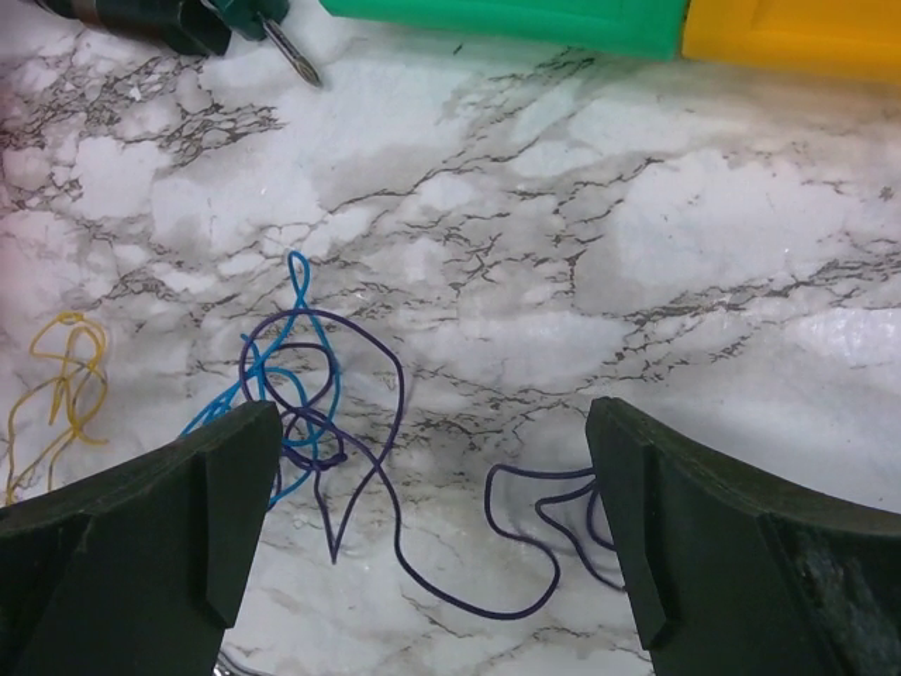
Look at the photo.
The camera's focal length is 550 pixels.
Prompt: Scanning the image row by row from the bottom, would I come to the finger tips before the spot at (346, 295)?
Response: Yes.

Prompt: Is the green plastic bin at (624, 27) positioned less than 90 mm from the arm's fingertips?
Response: No.

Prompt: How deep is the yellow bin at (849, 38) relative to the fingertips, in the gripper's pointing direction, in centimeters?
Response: 5.6 cm more.

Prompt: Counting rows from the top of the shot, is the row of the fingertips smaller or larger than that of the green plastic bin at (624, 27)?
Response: The row number is larger for the fingertips.

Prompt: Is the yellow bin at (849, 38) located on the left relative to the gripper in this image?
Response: No.

